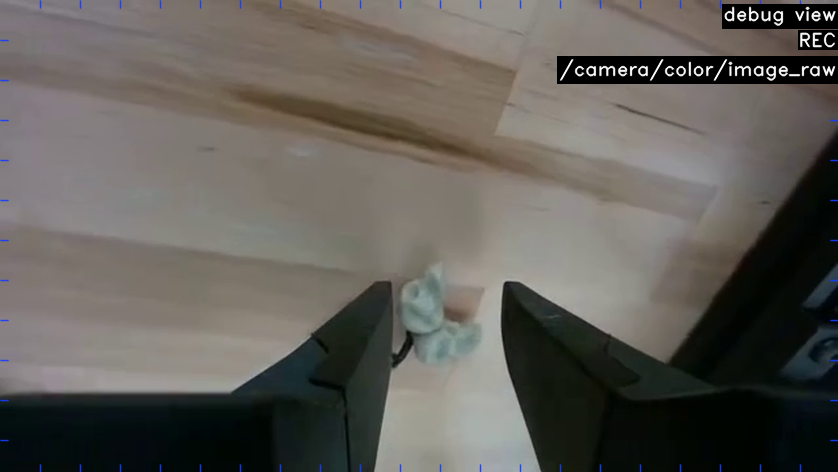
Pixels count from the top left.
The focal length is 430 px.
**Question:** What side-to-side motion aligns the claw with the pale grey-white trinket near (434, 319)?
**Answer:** Left: 0.6 cm

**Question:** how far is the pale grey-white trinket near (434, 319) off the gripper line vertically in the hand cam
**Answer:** Down: 0.6 cm

